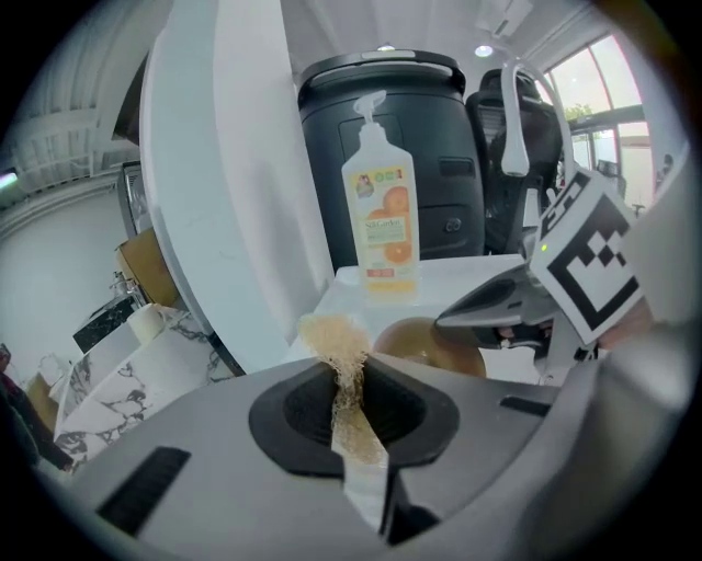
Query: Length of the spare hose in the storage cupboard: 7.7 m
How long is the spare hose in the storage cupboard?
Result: 7.7 m
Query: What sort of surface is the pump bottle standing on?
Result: It is standing on a plain white surface.
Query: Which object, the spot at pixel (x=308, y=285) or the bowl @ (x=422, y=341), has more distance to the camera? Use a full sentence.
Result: Measured from the camera, the farther of the spot at pixel (x=308, y=285) and the bowl @ (x=422, y=341) is the spot at pixel (x=308, y=285).
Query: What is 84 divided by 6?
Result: 14
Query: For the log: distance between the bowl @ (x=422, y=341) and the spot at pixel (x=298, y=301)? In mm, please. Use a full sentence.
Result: The 3D distance between the bowl @ (x=422, y=341) and the spot at pixel (x=298, y=301) comes to 200 millimeters.
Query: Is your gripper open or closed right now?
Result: Closed around a brush
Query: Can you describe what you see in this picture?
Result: Your gripper is holding a brush with pale bristles in front of a white surface with a pump bottle and a brownish bowl, with a large dark container behind them and another gripper carrying a black-and-white marker on the right.
